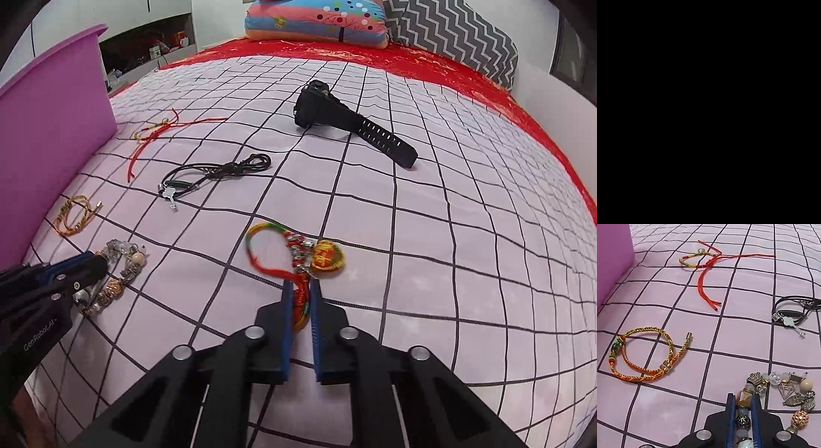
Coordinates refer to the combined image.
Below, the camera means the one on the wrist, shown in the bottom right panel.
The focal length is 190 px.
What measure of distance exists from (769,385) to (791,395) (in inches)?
0.69

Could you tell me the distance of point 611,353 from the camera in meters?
0.147

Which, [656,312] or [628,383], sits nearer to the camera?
[628,383]

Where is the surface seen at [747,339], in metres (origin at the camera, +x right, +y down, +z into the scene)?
(0.031, 0.002, 0.151)

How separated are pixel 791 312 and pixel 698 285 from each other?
0.329 feet

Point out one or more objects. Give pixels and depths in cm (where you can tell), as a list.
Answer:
- bed (804, 249): 25.4 cm
- beaded charm bracelet (783, 393)

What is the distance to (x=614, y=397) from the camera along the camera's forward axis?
0.415ft

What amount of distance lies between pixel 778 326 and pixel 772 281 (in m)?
0.066

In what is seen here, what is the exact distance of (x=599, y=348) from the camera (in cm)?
15.6

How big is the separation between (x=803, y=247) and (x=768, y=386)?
0.254m

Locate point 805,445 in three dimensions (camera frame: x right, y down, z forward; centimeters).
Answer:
(3.9, 4.6, 6.0)

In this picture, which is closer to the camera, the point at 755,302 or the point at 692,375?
the point at 692,375

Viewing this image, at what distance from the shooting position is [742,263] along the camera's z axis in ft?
0.727

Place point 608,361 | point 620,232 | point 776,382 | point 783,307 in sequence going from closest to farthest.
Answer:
point 776,382
point 608,361
point 783,307
point 620,232

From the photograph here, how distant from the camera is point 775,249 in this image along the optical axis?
0.248m

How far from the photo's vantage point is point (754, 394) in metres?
0.116

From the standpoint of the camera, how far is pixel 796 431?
0.326 feet

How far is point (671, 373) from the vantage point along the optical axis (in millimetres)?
136
